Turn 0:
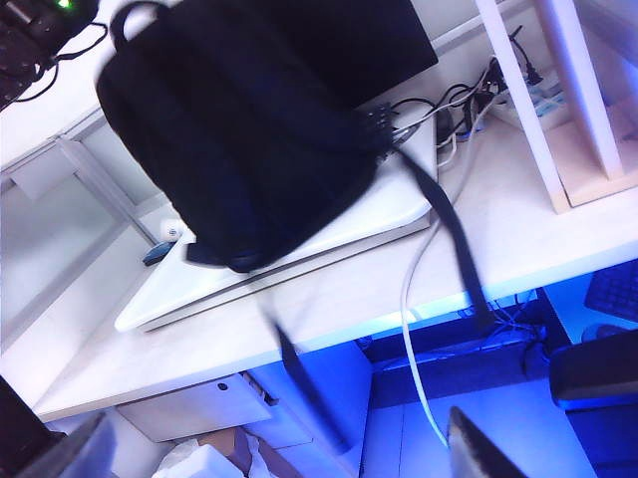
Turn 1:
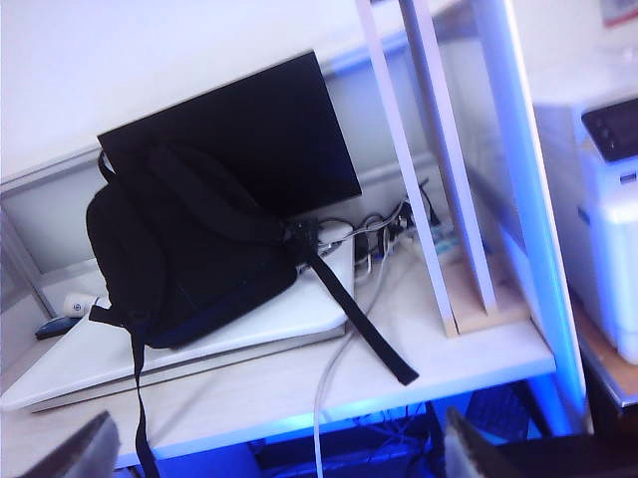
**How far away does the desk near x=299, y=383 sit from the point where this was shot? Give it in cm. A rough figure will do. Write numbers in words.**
seventy-two centimetres

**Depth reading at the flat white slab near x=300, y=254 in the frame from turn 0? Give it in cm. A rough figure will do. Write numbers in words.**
seventy-six centimetres

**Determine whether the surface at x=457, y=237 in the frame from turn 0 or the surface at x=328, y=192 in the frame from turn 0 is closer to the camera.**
the surface at x=457, y=237 in the frame from turn 0

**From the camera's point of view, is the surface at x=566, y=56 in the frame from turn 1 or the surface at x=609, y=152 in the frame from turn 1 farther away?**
the surface at x=566, y=56 in the frame from turn 1

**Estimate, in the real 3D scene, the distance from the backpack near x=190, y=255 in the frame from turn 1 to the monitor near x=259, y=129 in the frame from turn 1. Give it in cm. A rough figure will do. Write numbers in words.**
thirty-two centimetres

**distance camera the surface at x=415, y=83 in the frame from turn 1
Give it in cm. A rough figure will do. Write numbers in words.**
one hundred seven centimetres

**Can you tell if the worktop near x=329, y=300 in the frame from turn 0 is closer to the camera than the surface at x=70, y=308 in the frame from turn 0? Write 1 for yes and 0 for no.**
1

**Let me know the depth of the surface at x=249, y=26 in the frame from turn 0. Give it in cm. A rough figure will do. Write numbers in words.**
sixty-six centimetres

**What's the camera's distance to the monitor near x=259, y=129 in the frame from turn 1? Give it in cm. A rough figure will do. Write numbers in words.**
one hundred centimetres

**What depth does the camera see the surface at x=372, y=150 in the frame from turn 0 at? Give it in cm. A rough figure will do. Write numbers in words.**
eighty centimetres

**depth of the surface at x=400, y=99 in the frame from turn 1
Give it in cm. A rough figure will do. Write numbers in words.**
one hundred nine centimetres

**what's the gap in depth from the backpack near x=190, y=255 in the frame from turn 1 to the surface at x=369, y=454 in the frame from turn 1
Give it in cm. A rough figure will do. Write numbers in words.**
fifty-nine centimetres

